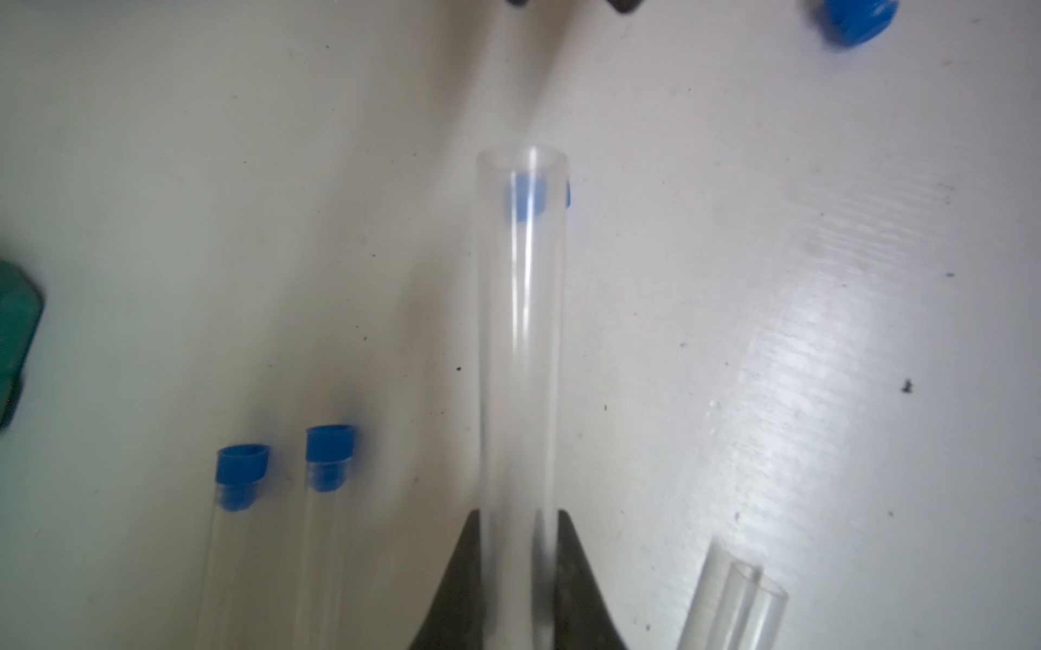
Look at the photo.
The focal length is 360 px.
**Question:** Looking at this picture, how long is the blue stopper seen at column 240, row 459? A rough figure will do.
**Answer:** 26 mm

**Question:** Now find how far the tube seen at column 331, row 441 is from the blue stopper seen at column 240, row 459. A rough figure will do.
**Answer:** 39 mm

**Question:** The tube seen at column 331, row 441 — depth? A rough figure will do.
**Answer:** 130 mm

